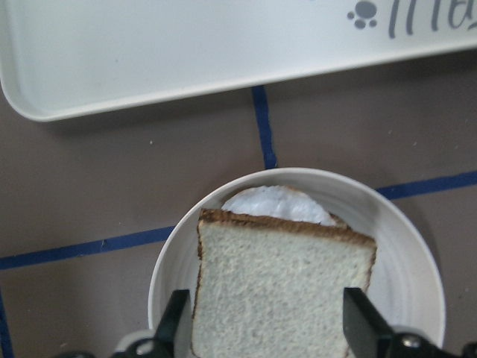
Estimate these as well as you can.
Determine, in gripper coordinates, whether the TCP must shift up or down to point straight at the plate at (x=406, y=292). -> Down
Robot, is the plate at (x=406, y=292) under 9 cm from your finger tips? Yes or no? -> No
